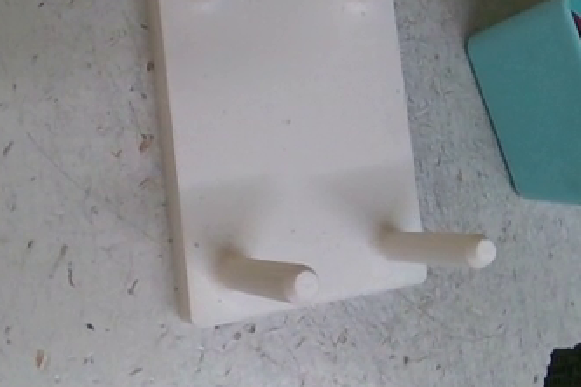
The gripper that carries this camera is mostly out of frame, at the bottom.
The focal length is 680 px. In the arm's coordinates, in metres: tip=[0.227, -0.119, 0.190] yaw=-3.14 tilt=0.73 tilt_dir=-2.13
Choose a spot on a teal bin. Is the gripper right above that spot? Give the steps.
Teal bin: at (533, 65)
Where the gripper would land: (44, 298)
Error right in the picture ≈ 0.215 m
Error up in the picture ≈ 0.105 m
Picture right, in the arm's axes = (cos(yaw), sin(yaw)) = (cos(-3.14), sin(-3.14)) = (-1.000, -0.002)
Picture up, in the arm's axes = (-sin(yaw), cos(yaw)) = (0.002, -1.000)
Move = error right × picture right + error up × picture up = 0.215 × (-1.000, -0.002) + 0.105 × (0.002, -1.000) = (-0.215, -0.105) m
Target = tip + move = (0.227, -0.119) + (-0.215, -0.105) = (0.012, -0.224) m
Length of the move = √((-0.215)² + (-0.105)²) = 0.239 m
Lined up (within 0.02 m)? 0.239 ≥ 0.02, so no
